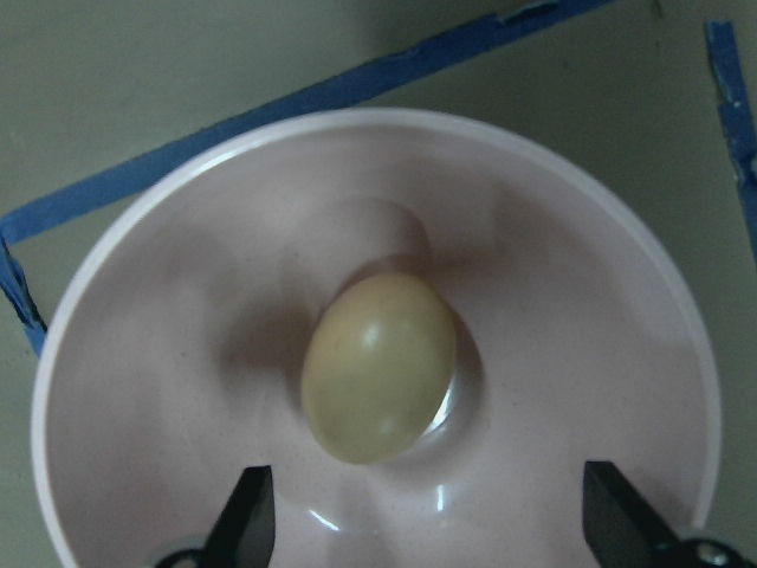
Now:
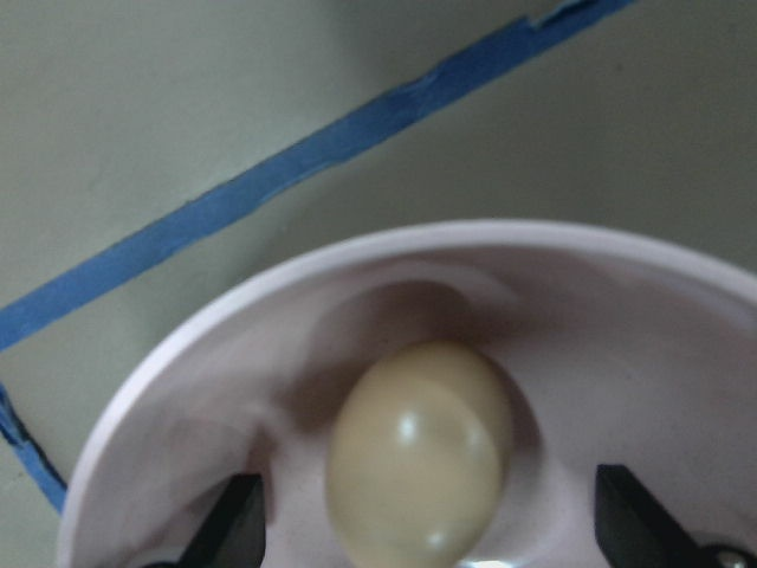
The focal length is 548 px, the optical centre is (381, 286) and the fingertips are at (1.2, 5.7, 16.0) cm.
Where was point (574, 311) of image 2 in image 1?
[508, 263]
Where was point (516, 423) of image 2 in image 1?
[459, 346]
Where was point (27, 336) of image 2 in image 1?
[50, 228]
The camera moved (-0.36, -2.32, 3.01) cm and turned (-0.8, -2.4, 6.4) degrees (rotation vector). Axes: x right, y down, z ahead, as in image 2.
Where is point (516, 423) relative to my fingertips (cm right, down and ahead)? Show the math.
Same point in image 1: (459, 346)
Lens distortion: small
With the camera's turn undone = (459, 346) rotated by (0.8, 2.4, -6.4) degrees = (488, 328)
Parallax in y = 328 - 423 = -95 px
Pixels from centre = 328 - 286 = 42 px
Depth = (focal length * move down - pixels from centre * move ahead) / parallax = (548 * (-2.32) - 42 * 3.01) / (-95) = (-1271.36 - 126.42) / (-95) = -1397.78 / (-95) = 14.7 cm
Right of the camera = (x - centre x) * depth / focal length = (516 - 381) * 14.7 / 548 = 3.6 cm
Down from the camera = (y - centre y) * depth / focal length = (423 - 286) * 14.7 / 548 = 3.7 cm
Offset = (right, down, depth) - fingertips = (3.6, 3.7, 14.7) - (1.2, 5.7, 16.0) = (2.4, -2.0, -1.3) cm
Between the fingers? no
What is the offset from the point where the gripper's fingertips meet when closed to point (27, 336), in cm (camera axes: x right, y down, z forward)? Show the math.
Same point in image 1: (50, 228)
Lens distortion: small
With the camera's turn undone = (50, 228) rotated by (0.8, 2.4, -6.4) degrees = (76, 257)
Parallax in y = 257 - 336 = -79 px
Pixels from centre = 257 - 286 = -29 px
Depth = (focal length * move down - pixels from centre * move ahead) / parallax = (548 * (-2.32) - (-29) * 3.01) / (-79) = (-1271.36 - (-87.29)) / (-79) = -1184.07 / (-79) = 15.0 cm
Right of the camera = (x - centre x) * depth / focal length = (27 - 381) * 15.0 / 548 = -9.7 cm
Down from the camera = (y - centre y) * depth / focal length = (336 - 286) * 15.0 / 548 = 1.4 cm
Offset = (right, down, depth) - fingertips = (-9.7, 1.4, 15.0) - (1.2, 5.7, 16.0) = (-10.9, -4.3, -1.0) cm
Between the fingers? no
